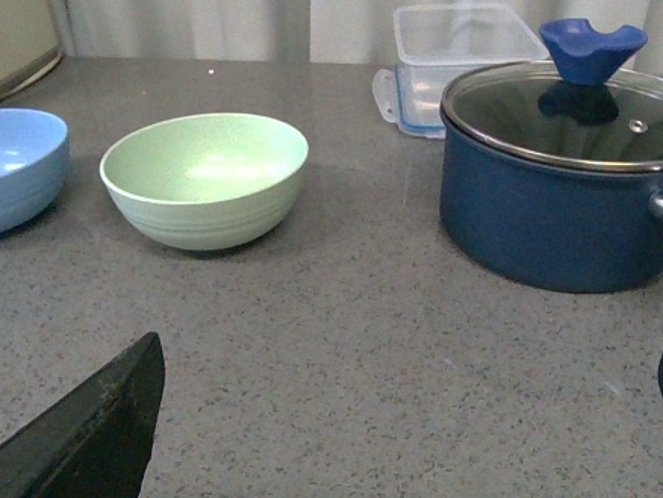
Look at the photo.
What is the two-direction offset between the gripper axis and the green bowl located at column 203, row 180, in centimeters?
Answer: left: 11.7 centimetres and down: 13.1 centimetres
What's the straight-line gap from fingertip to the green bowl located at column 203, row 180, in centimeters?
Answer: 36.6 centimetres
